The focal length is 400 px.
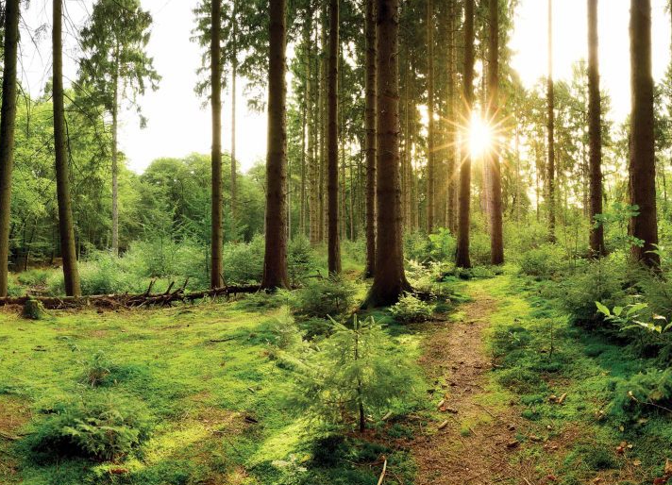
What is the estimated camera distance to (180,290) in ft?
32.1

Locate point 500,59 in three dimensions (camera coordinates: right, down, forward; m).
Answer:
(7.46, -8.26, 18.09)

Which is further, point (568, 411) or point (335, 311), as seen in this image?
point (335, 311)

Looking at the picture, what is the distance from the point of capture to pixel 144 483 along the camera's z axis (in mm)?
3016

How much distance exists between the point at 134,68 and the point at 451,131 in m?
14.1

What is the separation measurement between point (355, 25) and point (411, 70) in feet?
22.3

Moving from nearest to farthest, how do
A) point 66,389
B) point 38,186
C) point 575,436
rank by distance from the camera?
1. point 575,436
2. point 66,389
3. point 38,186

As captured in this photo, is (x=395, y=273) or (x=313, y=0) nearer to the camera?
(x=395, y=273)

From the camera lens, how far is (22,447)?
3209 mm

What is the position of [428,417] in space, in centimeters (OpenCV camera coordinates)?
(95, 179, 409)

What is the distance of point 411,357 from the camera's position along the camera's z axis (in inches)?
214

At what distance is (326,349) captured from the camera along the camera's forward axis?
3703 mm

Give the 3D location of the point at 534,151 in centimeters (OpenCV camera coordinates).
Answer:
(1607, -736, 3225)

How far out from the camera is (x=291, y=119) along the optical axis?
30.4 m

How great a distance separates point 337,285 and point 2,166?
8255 mm

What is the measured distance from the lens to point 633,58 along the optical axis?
6.56m

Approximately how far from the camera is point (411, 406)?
4253mm

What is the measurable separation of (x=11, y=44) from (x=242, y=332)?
29.3ft

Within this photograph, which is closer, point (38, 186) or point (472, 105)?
point (472, 105)

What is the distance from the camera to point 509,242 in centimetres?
1579

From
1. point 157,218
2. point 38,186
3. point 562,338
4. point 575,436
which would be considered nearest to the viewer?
point 575,436

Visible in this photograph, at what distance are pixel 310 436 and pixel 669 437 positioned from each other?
282cm

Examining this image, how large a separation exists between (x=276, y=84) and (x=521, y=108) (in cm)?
1993
